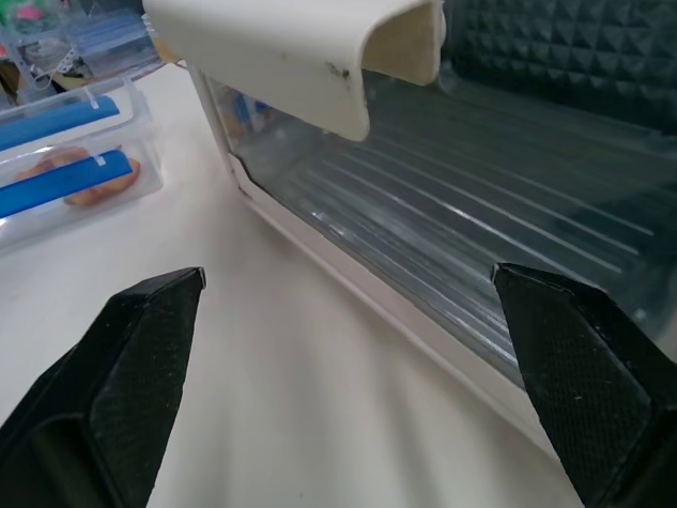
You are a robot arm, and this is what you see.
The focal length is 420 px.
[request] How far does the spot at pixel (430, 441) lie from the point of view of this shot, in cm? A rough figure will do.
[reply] approximately 18 cm
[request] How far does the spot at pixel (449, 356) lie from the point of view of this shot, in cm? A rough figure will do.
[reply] approximately 18 cm
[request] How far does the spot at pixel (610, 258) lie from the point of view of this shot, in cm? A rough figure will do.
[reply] approximately 21 cm
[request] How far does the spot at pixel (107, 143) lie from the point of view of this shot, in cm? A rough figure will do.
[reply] approximately 33 cm
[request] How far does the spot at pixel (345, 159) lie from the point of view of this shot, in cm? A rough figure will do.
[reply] approximately 30 cm
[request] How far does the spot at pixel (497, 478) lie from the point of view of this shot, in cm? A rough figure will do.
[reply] approximately 17 cm
